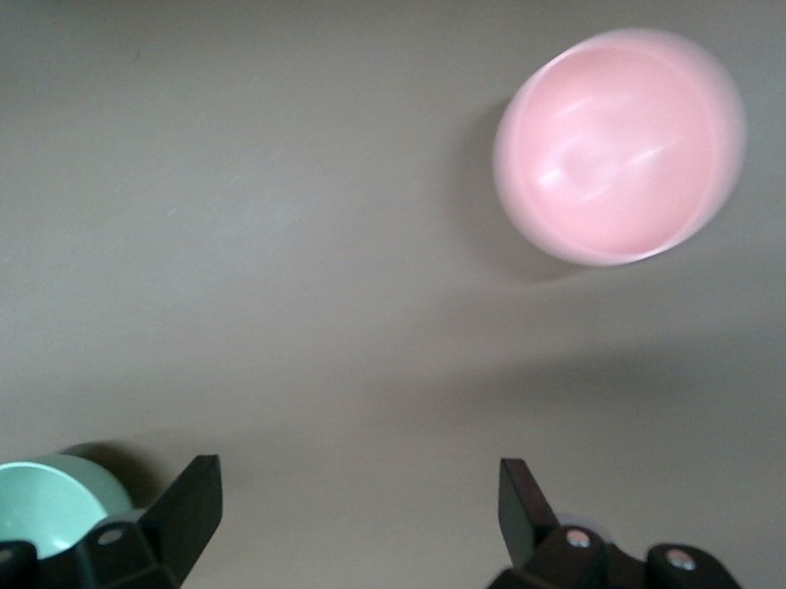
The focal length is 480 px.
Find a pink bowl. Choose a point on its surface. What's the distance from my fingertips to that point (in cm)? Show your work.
Where the fingertips would meet: pixel (364, 469), depth: about 16.4 cm
Pink bowl: pixel (620, 147), depth: about 32.9 cm
Ahead = object depth - fingertip depth = 32.9 - 16.4 = 16.5 cm
Right of the fingertips: about 16.7 cm
Down from the fingertips: about -16.3 cm
Straight-line distance = sqrt(ahead^2 + right^2 + down^2) = sqrt(16.5^2 + 16.7^2 + (-16.3)^2) = 28.6 cm
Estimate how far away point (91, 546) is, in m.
0.101
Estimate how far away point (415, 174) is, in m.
0.354
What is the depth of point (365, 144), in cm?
35.6
